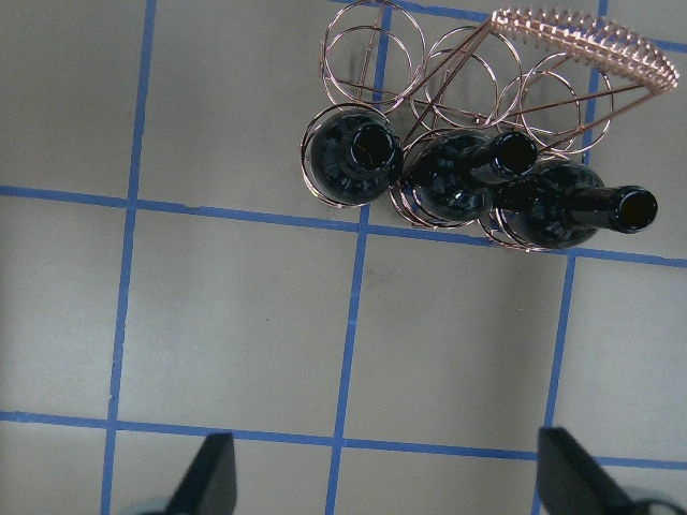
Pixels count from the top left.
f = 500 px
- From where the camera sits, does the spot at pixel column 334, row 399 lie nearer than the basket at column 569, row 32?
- no
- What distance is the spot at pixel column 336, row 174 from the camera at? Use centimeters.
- roughly 36.8 centimeters
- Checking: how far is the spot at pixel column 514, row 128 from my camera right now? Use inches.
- roughly 21.2 inches
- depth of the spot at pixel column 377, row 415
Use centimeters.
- roughly 54.9 centimeters
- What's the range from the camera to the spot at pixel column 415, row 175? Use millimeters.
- roughly 395 millimeters
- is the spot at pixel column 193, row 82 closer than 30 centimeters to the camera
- no
